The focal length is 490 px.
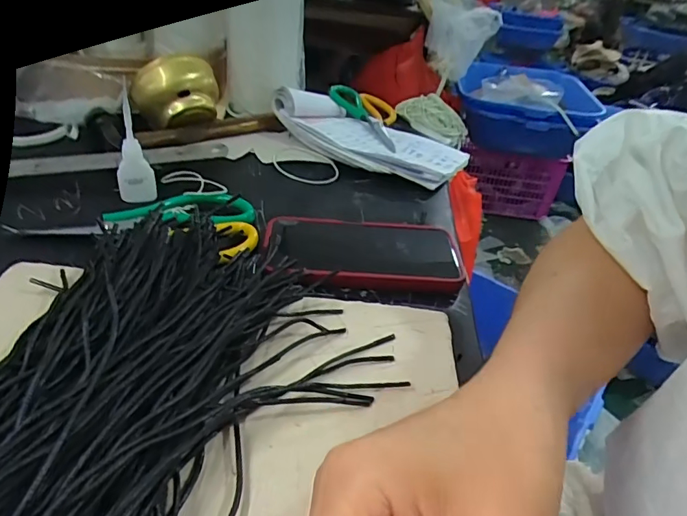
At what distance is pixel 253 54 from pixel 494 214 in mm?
1837

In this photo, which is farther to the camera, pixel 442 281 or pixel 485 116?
pixel 485 116

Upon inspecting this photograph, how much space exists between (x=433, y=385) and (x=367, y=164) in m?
0.327

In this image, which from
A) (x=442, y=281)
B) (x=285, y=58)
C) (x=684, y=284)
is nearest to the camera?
(x=684, y=284)

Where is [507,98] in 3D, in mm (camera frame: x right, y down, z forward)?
(638, -621, 1916)

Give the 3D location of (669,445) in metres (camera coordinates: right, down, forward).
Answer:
(0.142, 0.082, 0.214)

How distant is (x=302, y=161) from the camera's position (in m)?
0.569

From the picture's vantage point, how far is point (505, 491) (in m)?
0.142

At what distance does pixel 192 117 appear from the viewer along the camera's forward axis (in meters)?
0.562

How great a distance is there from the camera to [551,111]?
6.276 ft

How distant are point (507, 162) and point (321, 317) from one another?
217.1cm

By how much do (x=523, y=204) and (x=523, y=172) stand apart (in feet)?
0.623

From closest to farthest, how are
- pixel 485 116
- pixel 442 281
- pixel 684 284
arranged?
pixel 684 284 < pixel 442 281 < pixel 485 116

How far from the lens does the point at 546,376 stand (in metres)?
0.182

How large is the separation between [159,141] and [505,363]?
472mm

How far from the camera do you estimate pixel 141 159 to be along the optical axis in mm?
445

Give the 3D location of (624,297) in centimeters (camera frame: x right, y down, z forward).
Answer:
(14.8, 2.1, 25.9)

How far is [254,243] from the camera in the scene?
16.69 inches

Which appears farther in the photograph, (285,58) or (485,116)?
(485,116)

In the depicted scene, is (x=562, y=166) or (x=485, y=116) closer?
(x=485, y=116)

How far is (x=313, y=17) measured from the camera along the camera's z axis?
70.03 inches

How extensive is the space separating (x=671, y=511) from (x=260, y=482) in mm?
177

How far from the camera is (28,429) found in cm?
19.9
